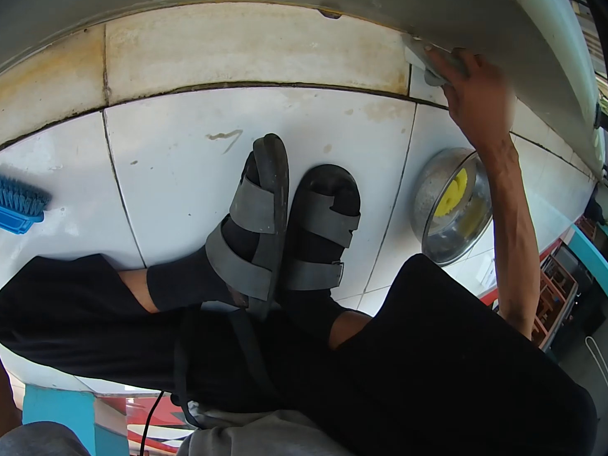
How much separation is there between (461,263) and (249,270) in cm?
66.1

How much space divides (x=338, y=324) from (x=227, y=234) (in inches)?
6.45

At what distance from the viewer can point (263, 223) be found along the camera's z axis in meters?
0.23

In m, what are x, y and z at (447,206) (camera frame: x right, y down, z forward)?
(0.255, -0.040, 0.401)

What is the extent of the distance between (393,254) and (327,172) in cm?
26.1

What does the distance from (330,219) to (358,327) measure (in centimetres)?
13.4

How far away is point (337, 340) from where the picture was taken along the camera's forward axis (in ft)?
0.90

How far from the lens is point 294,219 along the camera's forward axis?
0.33 metres

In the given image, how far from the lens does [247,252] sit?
0.26 meters

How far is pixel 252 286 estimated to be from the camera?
0.938 ft

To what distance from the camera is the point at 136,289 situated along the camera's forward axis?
27.3cm

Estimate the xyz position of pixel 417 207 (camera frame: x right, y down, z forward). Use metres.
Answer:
(0.177, -0.033, 0.368)

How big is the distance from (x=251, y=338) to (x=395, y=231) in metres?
0.31

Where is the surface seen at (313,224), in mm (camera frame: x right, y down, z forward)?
(12, -4, 317)

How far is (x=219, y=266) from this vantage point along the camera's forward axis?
27.5 centimetres

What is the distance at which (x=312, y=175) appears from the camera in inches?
12.40

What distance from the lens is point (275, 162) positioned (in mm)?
207
